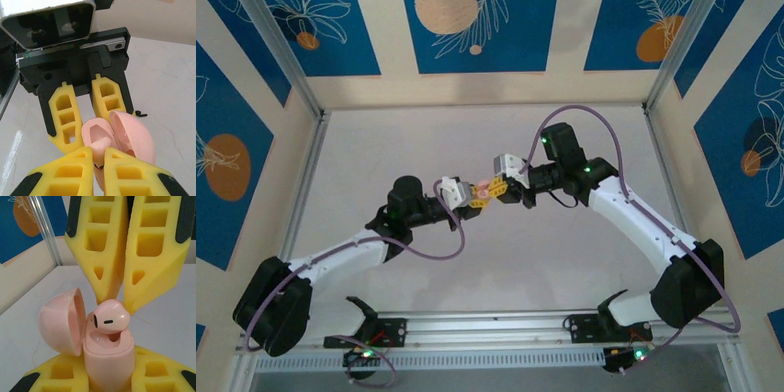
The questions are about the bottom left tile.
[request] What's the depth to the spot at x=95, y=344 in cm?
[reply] 6.2 cm or so.
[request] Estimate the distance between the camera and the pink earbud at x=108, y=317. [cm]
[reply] Roughly 6.5 cm from the viewpoint.
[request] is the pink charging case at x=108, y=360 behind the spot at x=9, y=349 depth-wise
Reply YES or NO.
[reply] NO
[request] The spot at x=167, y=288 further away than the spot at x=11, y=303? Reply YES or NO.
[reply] NO
